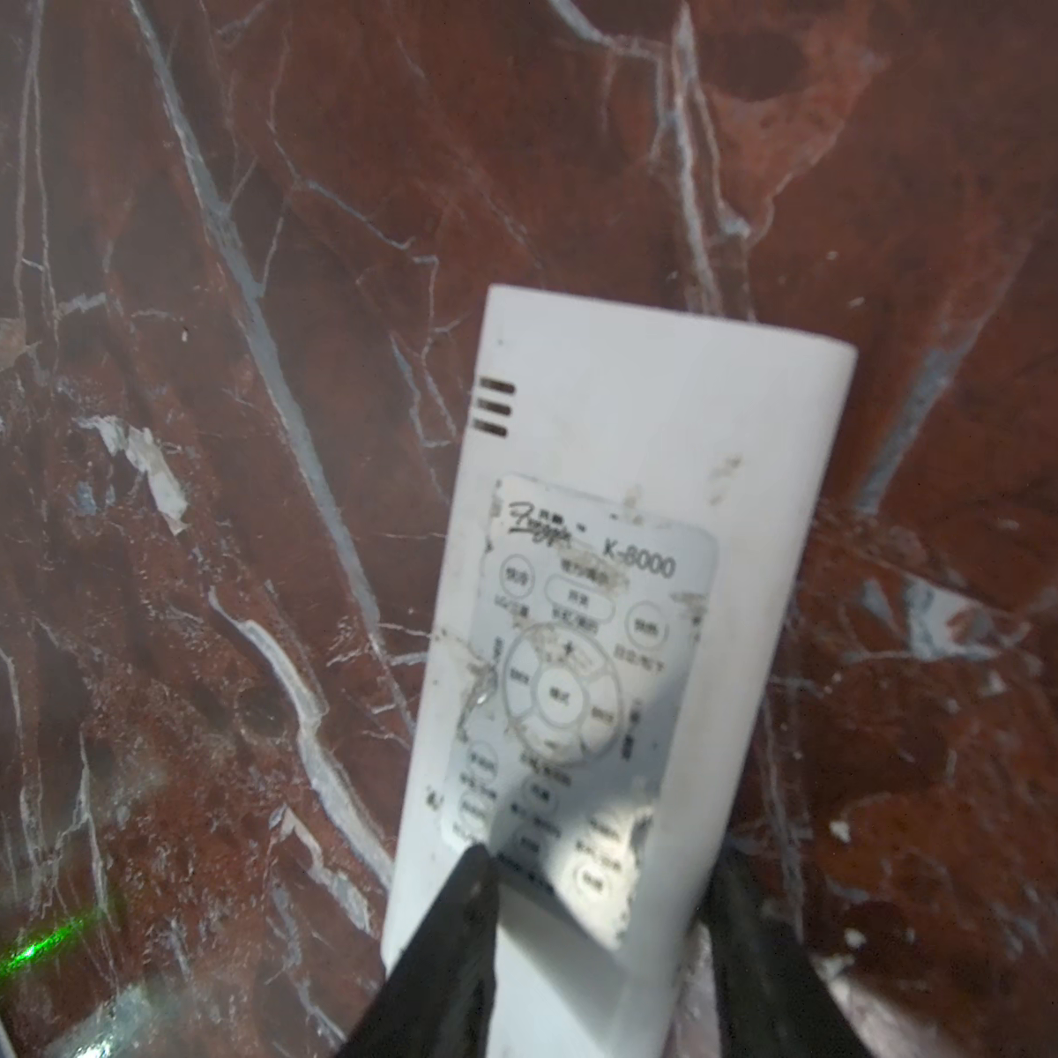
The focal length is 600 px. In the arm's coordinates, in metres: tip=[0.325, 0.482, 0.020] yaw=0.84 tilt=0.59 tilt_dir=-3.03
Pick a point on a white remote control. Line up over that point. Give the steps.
White remote control: pixel (652, 549)
Spot straight below the gripper: (589, 873)
Gap right in the picture ≈ 0.012 m
Gap up in the picture ≈ 0.050 m
Picture right, in the arm's axes = (cos(yaw), sin(yaw)) = (cos(0.84), sin(0.84)) = (0.667, 0.745)
Picture up, in the arm's axes = (-sin(yaw), cos(yaw)) = (-0.745, 0.667)
Move = gap right × picture right + gap up × picture up = 0.012 × (0.667, 0.745) + 0.050 × (-0.745, 0.667) = (-0.029, 0.042) m
New position = tip + move = (0.325, 0.482) + (-0.029, 0.042) = (0.296, 0.524) m
Length of the move = √((-0.029)² + 0.042²) = 0.051 m
Lined up before moving (within 0.02 m)? 0.051 ≥ 0.02, so no
